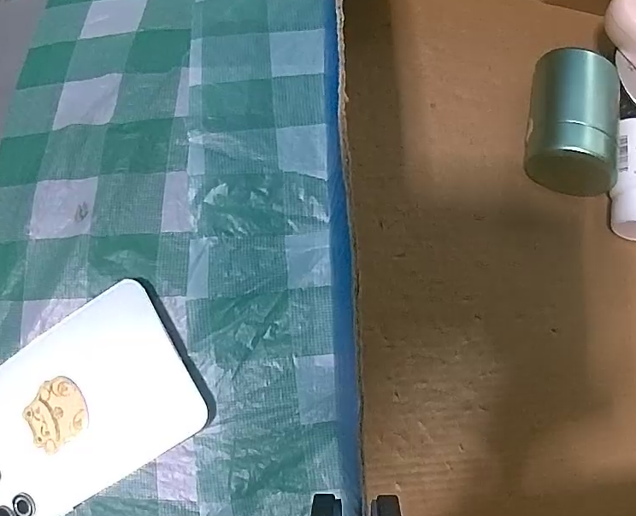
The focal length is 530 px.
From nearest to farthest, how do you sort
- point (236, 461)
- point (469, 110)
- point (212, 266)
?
point (236, 461) → point (212, 266) → point (469, 110)

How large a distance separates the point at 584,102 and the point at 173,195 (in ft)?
0.62

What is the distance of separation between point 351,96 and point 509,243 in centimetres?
10.3

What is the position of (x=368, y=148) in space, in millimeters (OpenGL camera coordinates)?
(23, 52, -243)

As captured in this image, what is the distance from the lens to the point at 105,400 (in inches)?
8.29

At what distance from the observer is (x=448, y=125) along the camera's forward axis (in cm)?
24.8

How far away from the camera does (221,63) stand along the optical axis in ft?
0.84

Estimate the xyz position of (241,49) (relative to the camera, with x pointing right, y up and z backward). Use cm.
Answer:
(-4.0, 11.0, -25.8)

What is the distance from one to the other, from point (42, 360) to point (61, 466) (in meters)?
0.05

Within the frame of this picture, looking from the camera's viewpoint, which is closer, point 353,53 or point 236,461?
point 236,461

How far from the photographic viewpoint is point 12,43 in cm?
26.2

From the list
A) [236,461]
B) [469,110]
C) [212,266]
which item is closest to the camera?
[236,461]

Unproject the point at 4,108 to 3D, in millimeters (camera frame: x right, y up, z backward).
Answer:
(-175, 94, -251)

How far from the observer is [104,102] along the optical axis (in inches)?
9.87

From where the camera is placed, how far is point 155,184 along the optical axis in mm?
239

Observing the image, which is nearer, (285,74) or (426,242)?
(426,242)

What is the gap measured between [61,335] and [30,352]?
0.02 meters

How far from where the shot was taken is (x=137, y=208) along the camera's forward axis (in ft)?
0.77

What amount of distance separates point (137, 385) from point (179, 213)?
0.261 ft

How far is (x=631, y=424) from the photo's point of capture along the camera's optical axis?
21.3 cm

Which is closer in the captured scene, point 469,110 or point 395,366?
point 395,366

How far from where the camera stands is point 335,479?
20.8 cm

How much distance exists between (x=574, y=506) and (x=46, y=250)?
0.28 meters
